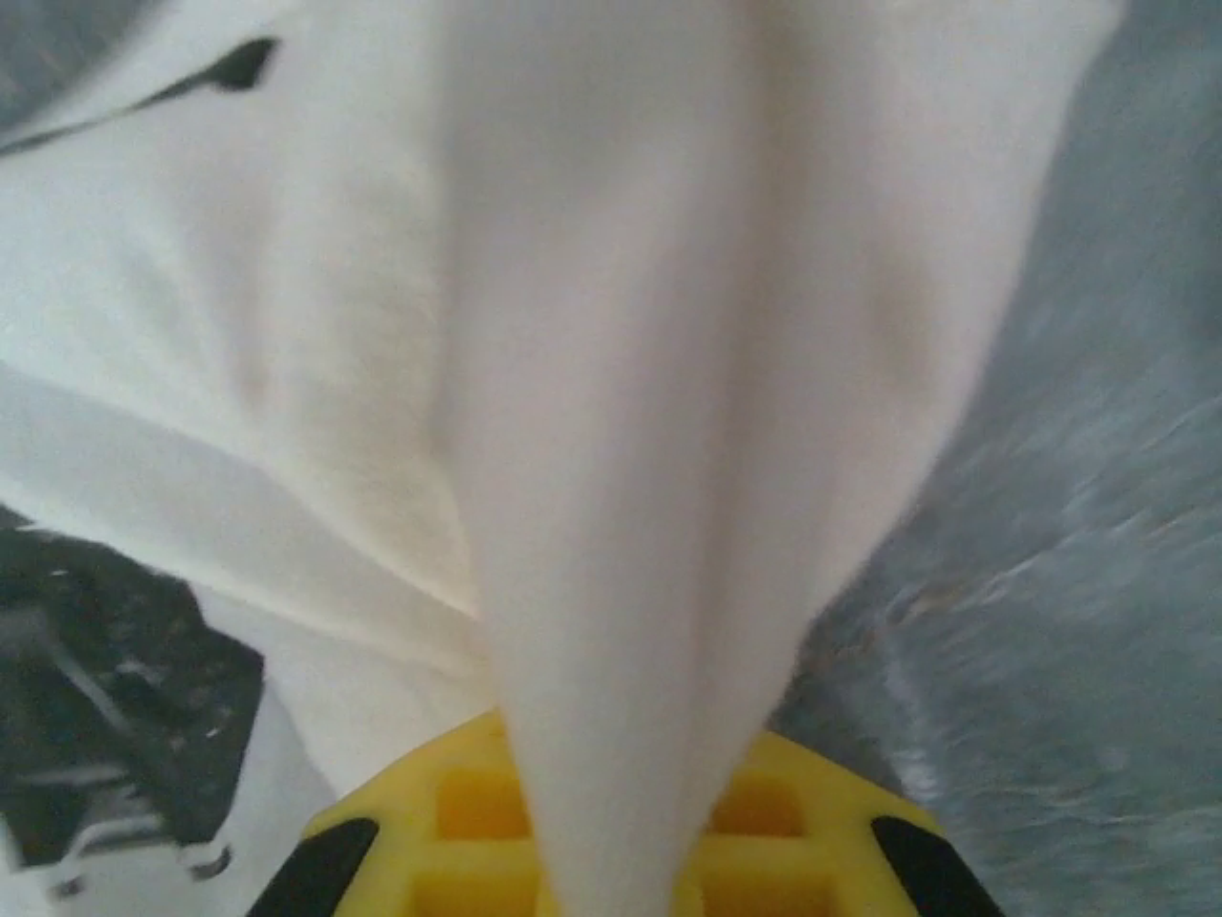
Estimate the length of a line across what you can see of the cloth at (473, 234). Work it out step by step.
True size ≈ 12.2 cm
Endpoints: (235, 91), (910, 499)
Size in the image = sqrt((910 - 235)^2 + (499 - 91)^2) = 789 px
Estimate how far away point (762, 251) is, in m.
0.106
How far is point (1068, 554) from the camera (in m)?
0.112
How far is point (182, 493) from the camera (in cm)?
11.6
